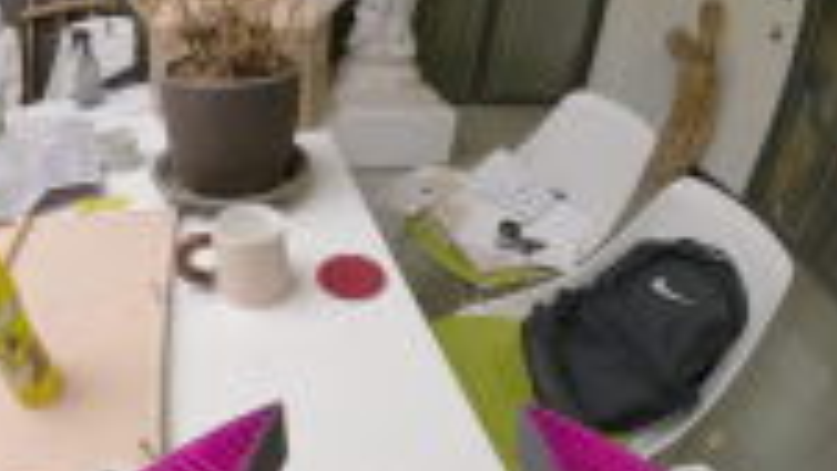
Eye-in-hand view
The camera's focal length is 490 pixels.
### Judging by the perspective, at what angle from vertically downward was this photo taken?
56°

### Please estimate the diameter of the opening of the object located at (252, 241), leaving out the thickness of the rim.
0.076 metres

